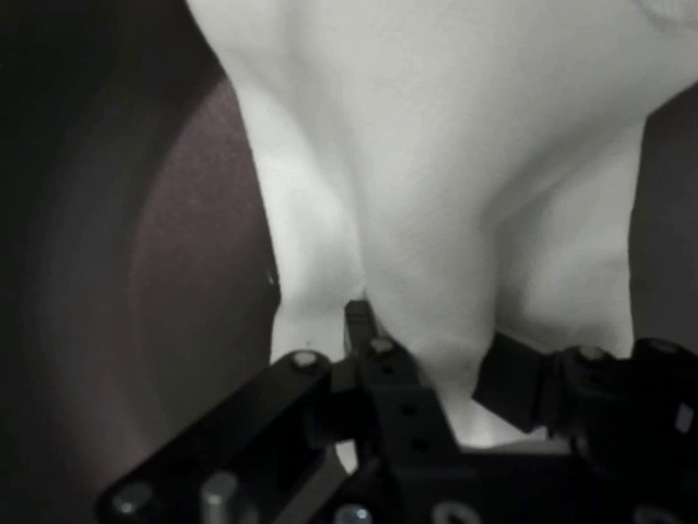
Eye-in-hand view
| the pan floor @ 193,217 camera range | 16 centimeters |
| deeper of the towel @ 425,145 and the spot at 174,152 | the spot at 174,152 |
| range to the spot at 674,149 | 16 centimeters |
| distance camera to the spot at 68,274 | 16 centimeters |
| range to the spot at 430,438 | 9 centimeters |
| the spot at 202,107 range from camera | 15 centimeters |
